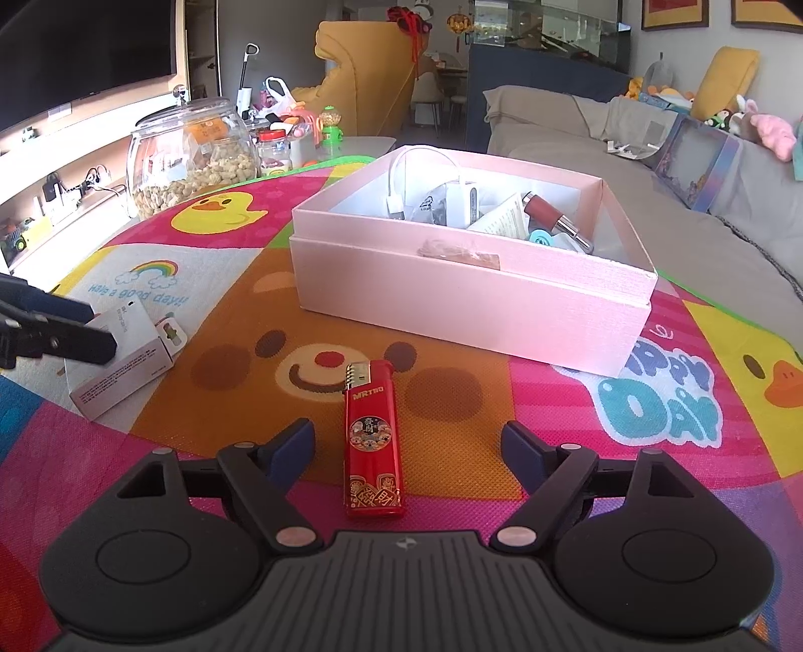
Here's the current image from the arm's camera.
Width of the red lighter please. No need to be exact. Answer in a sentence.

The estimated width of the red lighter is 2 cm.

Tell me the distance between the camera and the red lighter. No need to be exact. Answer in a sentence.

The depth at the red lighter is 15 cm.

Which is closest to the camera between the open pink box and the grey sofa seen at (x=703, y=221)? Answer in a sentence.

Comparing the open pink box with the grey sofa, the nearer to the camera is the open pink box.

